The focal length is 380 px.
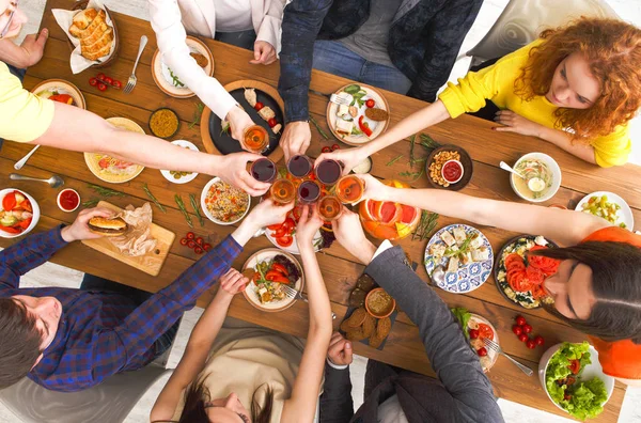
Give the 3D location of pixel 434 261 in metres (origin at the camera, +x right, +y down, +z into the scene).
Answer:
(0.47, 0.21, 1.58)

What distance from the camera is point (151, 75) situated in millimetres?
1646

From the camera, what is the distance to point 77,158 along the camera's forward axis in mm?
1608

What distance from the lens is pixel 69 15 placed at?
150 cm

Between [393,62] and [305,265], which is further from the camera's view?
[393,62]

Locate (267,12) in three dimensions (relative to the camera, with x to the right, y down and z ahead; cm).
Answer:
(-25, -95, 183)

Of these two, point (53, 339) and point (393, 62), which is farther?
point (393, 62)

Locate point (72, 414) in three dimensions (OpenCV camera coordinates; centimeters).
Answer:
(-96, 79, 148)

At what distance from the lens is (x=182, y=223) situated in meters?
1.61

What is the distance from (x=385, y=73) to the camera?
208 cm

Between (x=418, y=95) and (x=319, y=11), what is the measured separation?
0.70 m

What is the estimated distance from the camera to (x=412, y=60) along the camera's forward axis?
197 centimetres

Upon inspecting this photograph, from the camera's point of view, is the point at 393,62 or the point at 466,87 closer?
the point at 466,87

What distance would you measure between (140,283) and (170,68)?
90 centimetres

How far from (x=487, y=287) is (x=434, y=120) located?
730 mm

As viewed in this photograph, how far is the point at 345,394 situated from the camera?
5.63 ft

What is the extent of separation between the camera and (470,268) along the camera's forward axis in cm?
157

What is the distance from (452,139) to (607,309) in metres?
0.83

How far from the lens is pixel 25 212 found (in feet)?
5.15

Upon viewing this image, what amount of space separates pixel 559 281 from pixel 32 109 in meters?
1.87

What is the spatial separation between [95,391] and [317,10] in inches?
72.0
